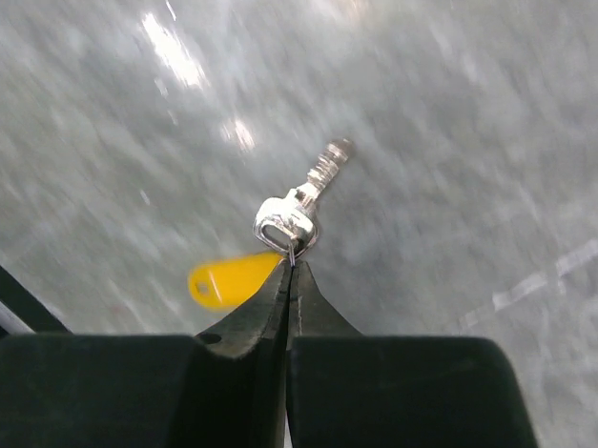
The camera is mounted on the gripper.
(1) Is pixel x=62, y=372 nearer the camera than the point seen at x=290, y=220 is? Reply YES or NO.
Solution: YES
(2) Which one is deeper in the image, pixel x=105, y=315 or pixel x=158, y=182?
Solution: pixel x=105, y=315
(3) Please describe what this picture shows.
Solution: The picture shows a metallic key with a yellow tag lying on a grey, reflective surface, with the dark jaws of a gripper at the bottom of the view.
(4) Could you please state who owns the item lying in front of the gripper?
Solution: The photo does not indicate who owns the item.
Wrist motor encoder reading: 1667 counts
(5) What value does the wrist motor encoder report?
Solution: The wrist motor encoder reports 1667 counts.
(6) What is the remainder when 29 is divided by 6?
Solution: The remainder is 5.
